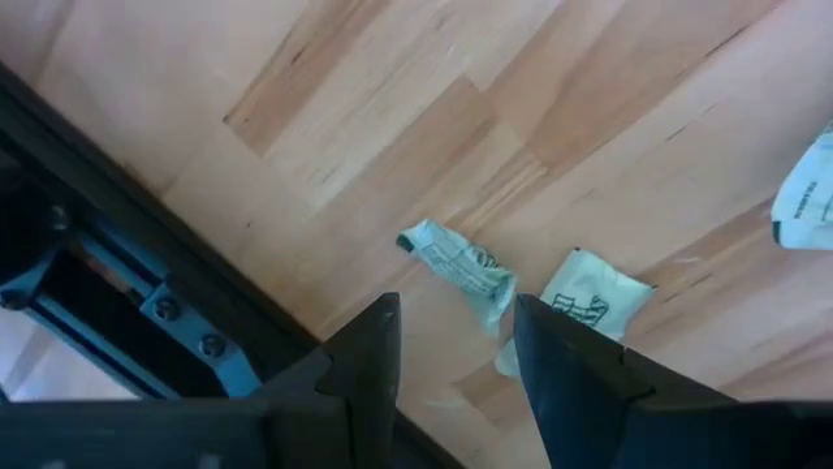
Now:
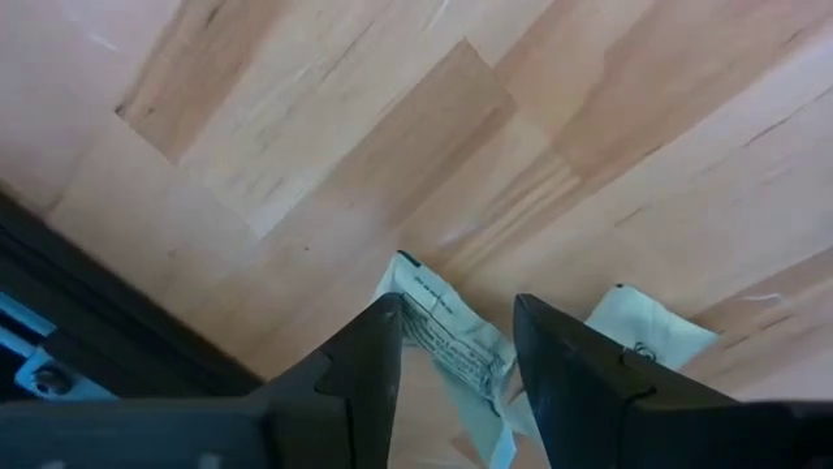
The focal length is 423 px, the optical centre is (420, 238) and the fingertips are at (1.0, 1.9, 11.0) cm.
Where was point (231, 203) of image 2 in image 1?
[296, 187]
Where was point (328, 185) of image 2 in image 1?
[367, 174]
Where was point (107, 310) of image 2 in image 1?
[202, 265]
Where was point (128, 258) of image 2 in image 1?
[216, 229]
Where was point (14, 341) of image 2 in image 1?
[140, 284]
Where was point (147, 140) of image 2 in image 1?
[243, 140]
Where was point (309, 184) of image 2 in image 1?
[353, 173]
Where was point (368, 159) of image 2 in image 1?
[396, 155]
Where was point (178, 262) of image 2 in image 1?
[253, 231]
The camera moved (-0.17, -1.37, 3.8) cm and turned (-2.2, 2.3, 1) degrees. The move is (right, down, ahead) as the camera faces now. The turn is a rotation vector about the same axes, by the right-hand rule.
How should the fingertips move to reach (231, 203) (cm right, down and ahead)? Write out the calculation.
Same point in image 1: (296, 187)
Lens distortion: small
With the camera's turn undone = (296, 187) rotated by (2.2, -2.3, -1) degrees = (276, 172)
Shift in x = 276 - 231 = 45 px
Pixels from centre = 276 - 420 = -144 px
Depth = (focal length * move right - pixels from centre * move ahead) / shift = (423 * (-0.17) - (-144) * 3.8) / 45 = (-71.91 - (-547.2)) / 45 = 475.29 / 45 = 10.6 cm
Right of the camera = (x - centre x) * depth / focal length = (231 - 420) * 10.6 / 423 = -4.7 cm
Down from the camera = (y - centre y) * depth / focal length = (203 - 238) * 10.6 / 423 = -0.9 cm
Offset = (right, down, depth) - fingertips = (-4.7, -0.9, 10.6) - (1.0, 1.9, 11.0) = (-5.7, -2.8, -0.4) cm
Would the fingertips close on that exact spot? no
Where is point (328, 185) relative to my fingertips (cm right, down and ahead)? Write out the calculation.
Same point in image 1: (367, 174)
Lens distortion: small
With the camera's turn undone = (367, 174) rotated by (2.2, -2.3, -1) degrees = (348, 158)
Shift in y = 158 - 185 = -27 px
Pixels from centre = 158 - 238 = -80 px
Depth = (focal length * move down - pixels from centre * move ahead) / shift = (423 * (-1.37) - (-80) * 3.8) / (-27) = (-579.51 - (-304)) / (-27) = -275.51 / (-27) = 10.2 cm
Right of the camera = (x - centre x) * depth / focal length = (328 - 420) * 10.2 / 423 = -2.2 cm
Down from the camera = (y - centre y) * depth / focal length = (185 - 238) * 10.2 / 423 = -1.3 cm
Offset = (right, down, depth) - fingertips = (-2.2, -1.3, 10.2) - (1.0, 1.9, 11.0) = (-3.2, -3.2, -0.8) cm
Would the fingertips close on that exact spot? no
